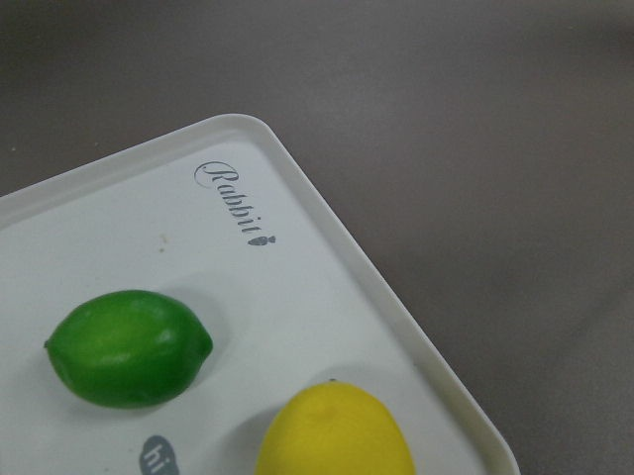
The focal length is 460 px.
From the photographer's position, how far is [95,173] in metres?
0.317

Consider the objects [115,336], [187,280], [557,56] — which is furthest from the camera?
[557,56]

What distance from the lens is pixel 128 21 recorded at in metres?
0.446

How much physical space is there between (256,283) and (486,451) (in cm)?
14.7

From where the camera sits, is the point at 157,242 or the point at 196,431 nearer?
the point at 196,431

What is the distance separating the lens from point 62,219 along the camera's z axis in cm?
30.3

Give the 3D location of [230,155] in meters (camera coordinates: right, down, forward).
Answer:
(-0.064, -0.058, 0.331)

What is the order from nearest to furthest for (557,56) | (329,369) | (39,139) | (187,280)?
(329,369), (187,280), (39,139), (557,56)

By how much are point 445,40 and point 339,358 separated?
308 mm

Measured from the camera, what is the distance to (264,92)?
374mm

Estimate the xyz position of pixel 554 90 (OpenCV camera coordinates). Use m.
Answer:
(0.186, -0.115, 0.361)

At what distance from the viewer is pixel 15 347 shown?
0.251 m

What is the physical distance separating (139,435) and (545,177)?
0.289 meters

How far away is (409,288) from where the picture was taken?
0.264 meters

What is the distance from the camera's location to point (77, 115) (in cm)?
36.6

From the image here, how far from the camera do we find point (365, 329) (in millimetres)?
250

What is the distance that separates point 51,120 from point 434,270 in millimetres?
317

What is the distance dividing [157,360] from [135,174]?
16.3cm

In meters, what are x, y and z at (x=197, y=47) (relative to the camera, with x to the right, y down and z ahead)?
(-0.109, -0.170, 0.414)

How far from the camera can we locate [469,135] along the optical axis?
0.335 metres

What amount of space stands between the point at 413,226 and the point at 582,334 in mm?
110

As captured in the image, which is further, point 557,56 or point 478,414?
point 557,56

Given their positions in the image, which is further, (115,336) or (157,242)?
(157,242)
